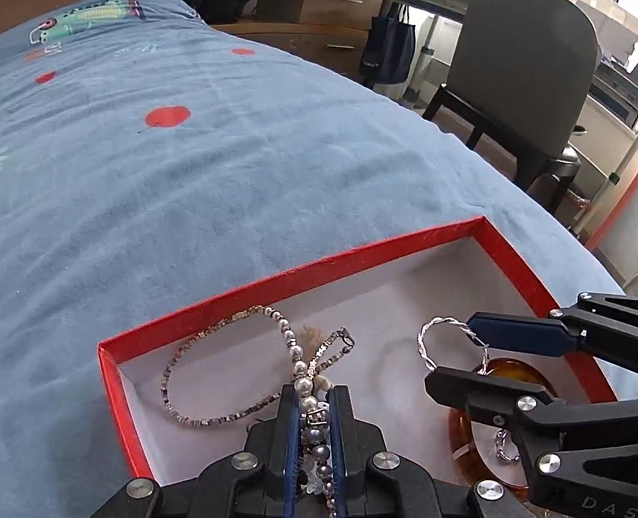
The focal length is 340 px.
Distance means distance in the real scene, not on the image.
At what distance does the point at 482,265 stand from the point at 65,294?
0.234m

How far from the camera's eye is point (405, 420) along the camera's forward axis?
0.133m

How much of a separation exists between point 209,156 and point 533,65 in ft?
2.787

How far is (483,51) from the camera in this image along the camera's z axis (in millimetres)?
724

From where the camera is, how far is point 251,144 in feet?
0.824

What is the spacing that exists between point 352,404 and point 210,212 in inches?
5.26

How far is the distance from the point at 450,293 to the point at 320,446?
0.119 m

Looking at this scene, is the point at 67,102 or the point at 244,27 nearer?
the point at 67,102

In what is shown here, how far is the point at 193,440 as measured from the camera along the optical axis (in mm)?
110

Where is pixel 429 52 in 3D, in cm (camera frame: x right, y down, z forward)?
(55.3, -107.9, 143.0)

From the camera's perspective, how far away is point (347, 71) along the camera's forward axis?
1.565 metres

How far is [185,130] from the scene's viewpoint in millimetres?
262

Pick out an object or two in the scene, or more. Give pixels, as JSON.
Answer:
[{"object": "bead strands", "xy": [307, 401]}]

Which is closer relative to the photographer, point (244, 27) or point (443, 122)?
point (244, 27)

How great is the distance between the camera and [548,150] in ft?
2.361

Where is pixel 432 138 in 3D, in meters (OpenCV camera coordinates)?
(0.124, -0.137, 0.343)

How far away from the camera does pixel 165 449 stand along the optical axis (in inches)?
4.11

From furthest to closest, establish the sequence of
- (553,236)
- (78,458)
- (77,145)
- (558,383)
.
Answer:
1. (553,236)
2. (77,145)
3. (558,383)
4. (78,458)
